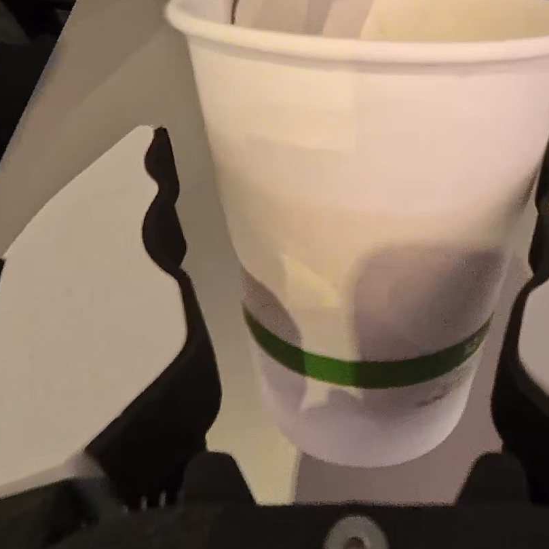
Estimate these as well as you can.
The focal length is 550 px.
Is the point at (409, 62) at less than 40 millimetres from the camera? Return a boolean. -> False
Which is nearer in depth, the point at (226, 140) or the point at (41, 444)? -> The point at (41, 444)
Tell me the distance from the viewpoint to the point at (543, 258). (Unit: mm) -> 92 millimetres
Along the viewing direction, how far away is the point at (479, 376)? (Unit: mm) -> 289 millimetres
please estimate depth for the point at (64, 176)
(Unit: mm) -> 352 millimetres
Tell me the distance between the point at (217, 245) and the point at (479, 376). (Unit: mm) -> 161 millimetres
What's the distance to the point at (217, 245) from the camera position? (Unit: mm) -> 327 millimetres
